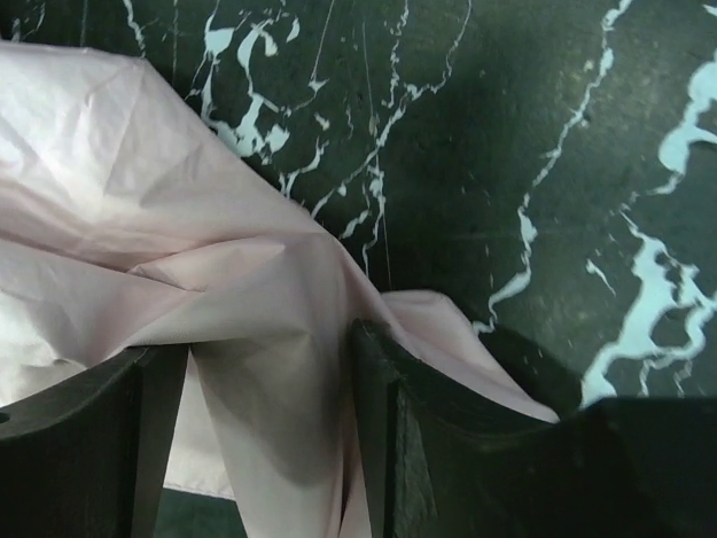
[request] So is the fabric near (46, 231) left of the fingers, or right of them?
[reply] Left
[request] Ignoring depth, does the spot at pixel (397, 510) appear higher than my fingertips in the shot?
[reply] No
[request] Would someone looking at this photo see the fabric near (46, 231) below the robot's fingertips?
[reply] No
